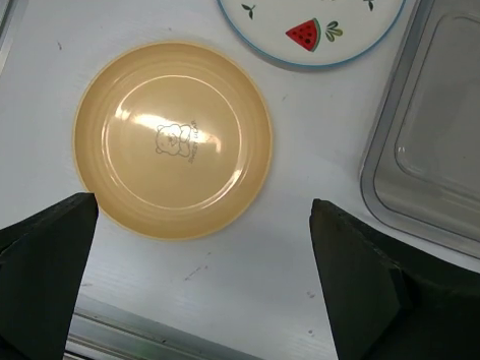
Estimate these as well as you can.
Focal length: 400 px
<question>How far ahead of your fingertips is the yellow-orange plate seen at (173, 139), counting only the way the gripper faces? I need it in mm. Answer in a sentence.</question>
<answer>Along where the gripper points, the separation between its tips and the yellow-orange plate seen at (173, 139) is 198 millimetres.</answer>
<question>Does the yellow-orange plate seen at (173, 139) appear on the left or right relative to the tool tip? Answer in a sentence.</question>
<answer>With the gripper as reference, the yellow-orange plate seen at (173, 139) sits to the left.</answer>
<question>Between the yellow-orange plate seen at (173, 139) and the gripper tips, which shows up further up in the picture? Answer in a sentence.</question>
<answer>In the picture, the yellow-orange plate seen at (173, 139) appears further up.</answer>
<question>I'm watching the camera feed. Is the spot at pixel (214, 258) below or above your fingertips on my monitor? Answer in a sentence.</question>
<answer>In the frame, the spot at pixel (214, 258) is below the fingertips.</answer>
